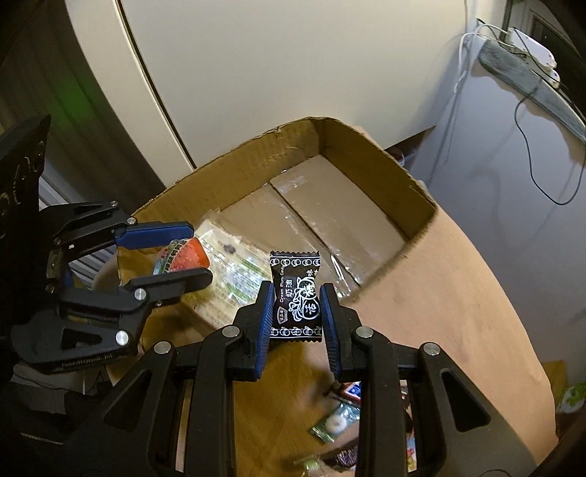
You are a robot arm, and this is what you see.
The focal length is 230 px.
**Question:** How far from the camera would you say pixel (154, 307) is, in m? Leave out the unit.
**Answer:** 0.103

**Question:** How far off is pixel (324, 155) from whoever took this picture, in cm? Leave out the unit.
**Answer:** 26.9

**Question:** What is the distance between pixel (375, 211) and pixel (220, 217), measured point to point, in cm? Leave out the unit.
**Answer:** 15.8

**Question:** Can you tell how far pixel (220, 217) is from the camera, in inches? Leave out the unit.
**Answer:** 8.0

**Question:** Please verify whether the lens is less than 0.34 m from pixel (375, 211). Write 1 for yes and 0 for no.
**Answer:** 1

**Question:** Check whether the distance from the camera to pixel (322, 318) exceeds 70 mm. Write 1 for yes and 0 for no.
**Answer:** 1

